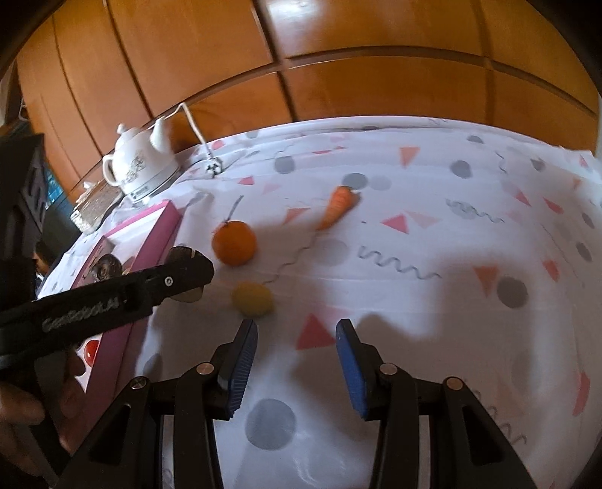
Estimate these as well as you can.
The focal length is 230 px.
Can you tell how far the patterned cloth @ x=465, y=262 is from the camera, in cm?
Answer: 15.0cm
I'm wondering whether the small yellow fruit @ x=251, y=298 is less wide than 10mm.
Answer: No
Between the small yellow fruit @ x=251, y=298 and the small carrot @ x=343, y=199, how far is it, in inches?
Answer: 5.1in
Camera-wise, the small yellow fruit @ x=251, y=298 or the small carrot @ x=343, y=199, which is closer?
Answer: The small yellow fruit
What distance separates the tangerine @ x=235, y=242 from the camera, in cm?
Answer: 19.0cm
